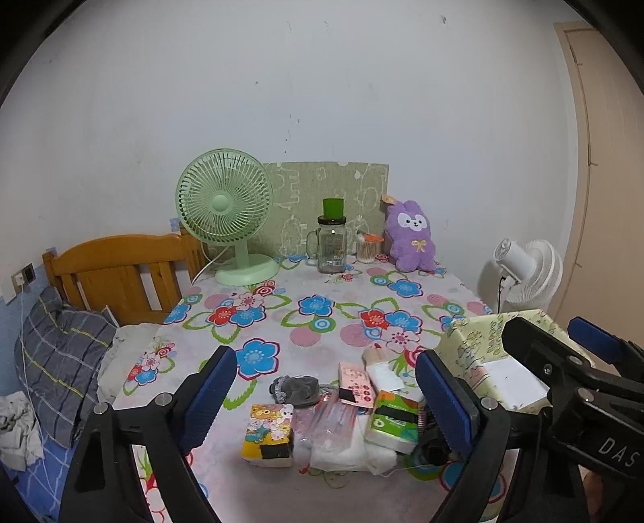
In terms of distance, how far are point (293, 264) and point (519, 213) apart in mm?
919

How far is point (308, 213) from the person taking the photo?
2.331 ft

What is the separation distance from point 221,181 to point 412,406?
19.58 inches

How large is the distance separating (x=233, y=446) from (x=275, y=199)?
2.059 feet

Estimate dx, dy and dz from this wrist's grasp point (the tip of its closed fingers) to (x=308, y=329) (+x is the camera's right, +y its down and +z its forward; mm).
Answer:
(-28, 51, 300)

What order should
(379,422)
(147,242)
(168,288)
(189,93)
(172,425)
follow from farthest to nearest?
(168,288)
(147,242)
(189,93)
(379,422)
(172,425)

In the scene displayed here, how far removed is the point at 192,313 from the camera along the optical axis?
0.470 m

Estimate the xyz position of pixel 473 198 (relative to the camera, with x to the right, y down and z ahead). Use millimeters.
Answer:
(522, -289, 720)

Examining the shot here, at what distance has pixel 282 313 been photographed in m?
0.475

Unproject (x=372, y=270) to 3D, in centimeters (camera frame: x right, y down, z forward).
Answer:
(12.9, -2.7, 65.2)

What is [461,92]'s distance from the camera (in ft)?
1.793

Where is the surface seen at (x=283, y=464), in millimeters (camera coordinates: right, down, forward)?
(-42, 188, 201)

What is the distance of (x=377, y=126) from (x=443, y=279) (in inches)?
18.65

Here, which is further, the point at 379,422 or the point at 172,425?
the point at 379,422

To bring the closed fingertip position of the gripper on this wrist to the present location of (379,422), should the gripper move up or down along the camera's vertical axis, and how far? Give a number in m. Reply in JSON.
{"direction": "down", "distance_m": 0.107}

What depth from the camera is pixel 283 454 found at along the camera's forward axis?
0.660 feet

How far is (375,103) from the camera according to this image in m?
0.572

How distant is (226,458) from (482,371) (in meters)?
0.287

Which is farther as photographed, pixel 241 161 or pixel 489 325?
pixel 241 161

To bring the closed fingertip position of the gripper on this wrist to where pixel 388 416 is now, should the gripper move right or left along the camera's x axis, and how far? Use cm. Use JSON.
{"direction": "right", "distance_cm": 6.7}

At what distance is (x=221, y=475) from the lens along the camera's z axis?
186 millimetres

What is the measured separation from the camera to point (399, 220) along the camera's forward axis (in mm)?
657

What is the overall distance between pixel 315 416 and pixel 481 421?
22.9cm

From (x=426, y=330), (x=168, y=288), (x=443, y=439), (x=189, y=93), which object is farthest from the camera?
(x=168, y=288)

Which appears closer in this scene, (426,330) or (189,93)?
(426,330)

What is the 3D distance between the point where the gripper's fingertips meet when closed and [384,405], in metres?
0.165

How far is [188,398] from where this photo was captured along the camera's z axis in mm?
70
